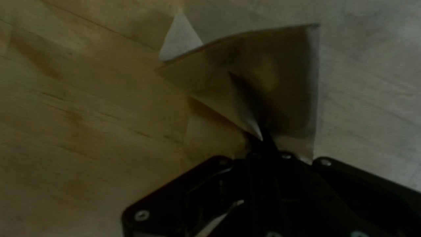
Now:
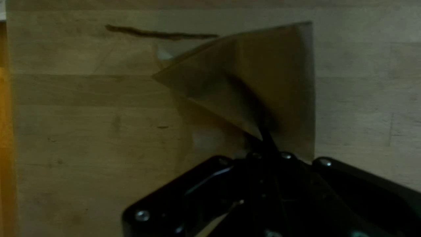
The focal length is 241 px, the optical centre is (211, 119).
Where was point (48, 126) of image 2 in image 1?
out of view
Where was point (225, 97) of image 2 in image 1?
moved
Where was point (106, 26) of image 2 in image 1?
out of view
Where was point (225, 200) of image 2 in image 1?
on the gripper
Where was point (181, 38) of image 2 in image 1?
out of view
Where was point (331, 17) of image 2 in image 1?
out of view
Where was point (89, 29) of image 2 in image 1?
out of view
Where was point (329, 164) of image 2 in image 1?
on the gripper
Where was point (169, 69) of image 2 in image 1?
moved
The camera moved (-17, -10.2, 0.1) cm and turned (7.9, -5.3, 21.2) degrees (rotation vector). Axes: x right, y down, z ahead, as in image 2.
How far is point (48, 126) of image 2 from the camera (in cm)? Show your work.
In image 1: out of view, so can't triangulate
Depth by eye ≈ 18.8 cm
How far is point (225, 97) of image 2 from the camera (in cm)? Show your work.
In image 1: it moved, so can't triangulate
Depth by eye ≈ 15.7 cm
